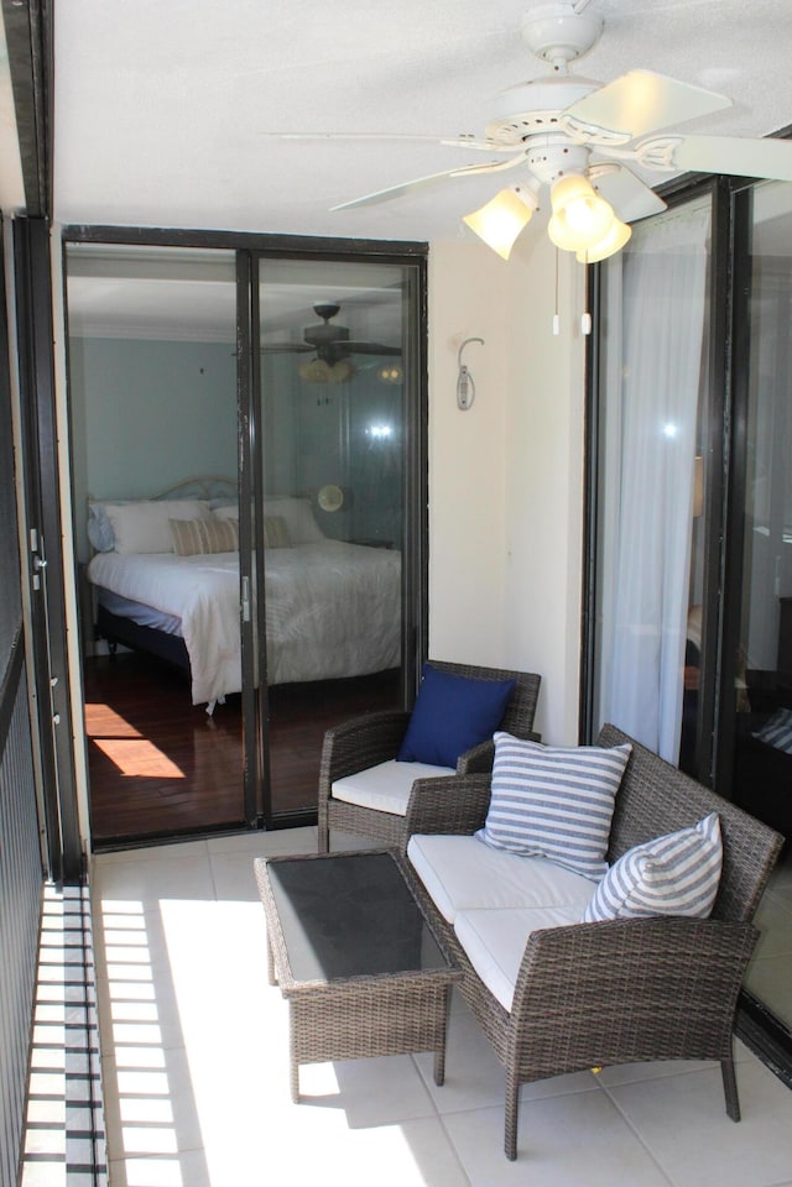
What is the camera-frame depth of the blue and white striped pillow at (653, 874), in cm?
245.3
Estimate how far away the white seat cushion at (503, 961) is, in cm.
264.5
